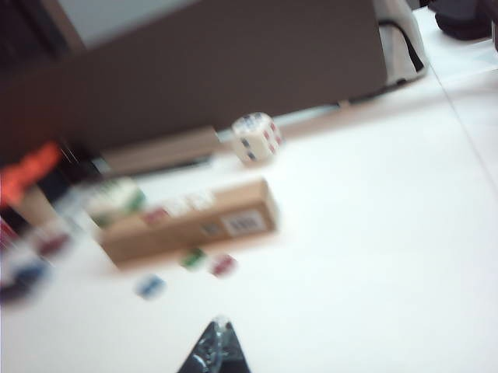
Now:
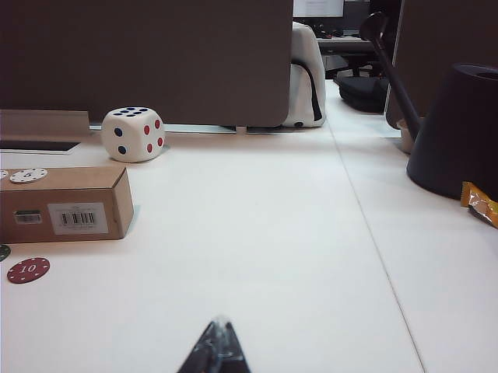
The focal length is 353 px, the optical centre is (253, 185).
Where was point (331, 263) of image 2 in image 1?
[457, 223]
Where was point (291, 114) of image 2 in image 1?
[390, 75]
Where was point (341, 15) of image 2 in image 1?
out of view
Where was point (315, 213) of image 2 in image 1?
[434, 176]
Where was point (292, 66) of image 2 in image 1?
[381, 29]
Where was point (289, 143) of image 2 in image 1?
[395, 104]
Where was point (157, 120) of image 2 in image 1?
[272, 123]
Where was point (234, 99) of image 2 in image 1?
[331, 78]
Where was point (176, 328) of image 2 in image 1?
[338, 294]
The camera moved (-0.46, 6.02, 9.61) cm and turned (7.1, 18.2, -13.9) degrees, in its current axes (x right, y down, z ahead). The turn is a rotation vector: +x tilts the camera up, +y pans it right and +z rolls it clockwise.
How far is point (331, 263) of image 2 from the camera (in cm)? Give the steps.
Same point in image 1: (457, 223)
Lens distortion: small
Without the rotation = (457, 223) rotated by (-7.1, -18.2, 13.9) degrees = (313, 292)
Shift in y = 292 - 263 = 29 px
Pixels from centre = 292 - 185 = 107 px
Depth = (focal length * move down - pixels from centre * move ahead) / shift = (353 * 6.02 - 107 * 9.61) / 29 = (2125.06 - 1028.27) / 29 = 1096.79 / 29 = 37.8 cm
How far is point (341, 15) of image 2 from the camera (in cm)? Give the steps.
Same point in image 1: out of view, so can't triangulate
Depth: about 381.8 cm
